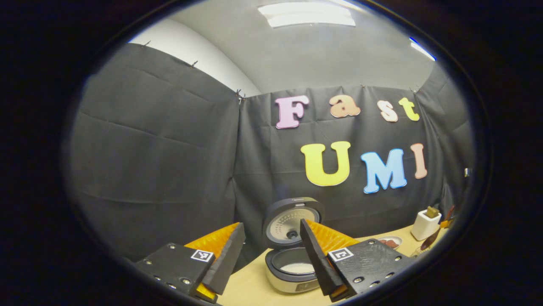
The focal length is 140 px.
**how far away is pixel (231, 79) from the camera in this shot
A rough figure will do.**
207 centimeters

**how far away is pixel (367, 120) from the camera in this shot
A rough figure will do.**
87 centimeters

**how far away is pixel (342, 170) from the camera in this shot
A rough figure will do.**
84 centimeters

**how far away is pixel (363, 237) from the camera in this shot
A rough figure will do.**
63 centimeters

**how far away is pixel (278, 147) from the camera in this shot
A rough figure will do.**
108 centimeters

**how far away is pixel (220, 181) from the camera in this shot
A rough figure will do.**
96 centimeters

